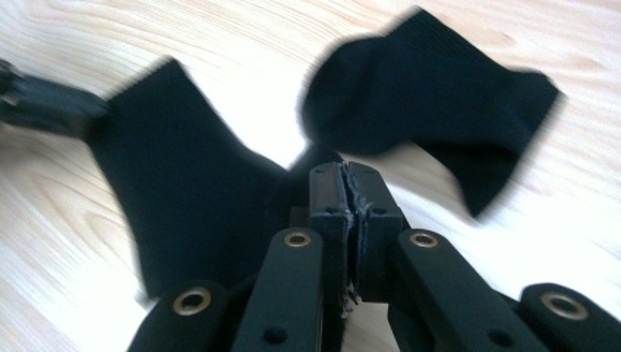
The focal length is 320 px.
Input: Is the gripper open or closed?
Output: The gripper looks closed, with its two jaws pressed together.
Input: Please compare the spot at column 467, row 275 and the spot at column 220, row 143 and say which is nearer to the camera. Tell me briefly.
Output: the spot at column 467, row 275
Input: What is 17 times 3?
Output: 17 times 3 is 51.
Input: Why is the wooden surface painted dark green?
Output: The wooden surface isn't dark green; it's pale with a light wood grain.
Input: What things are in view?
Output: Dark socks, a wooden surface, gripper jaws and part of another dark device.
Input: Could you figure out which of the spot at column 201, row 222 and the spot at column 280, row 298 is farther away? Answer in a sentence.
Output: The spot at column 201, row 222 is further away.
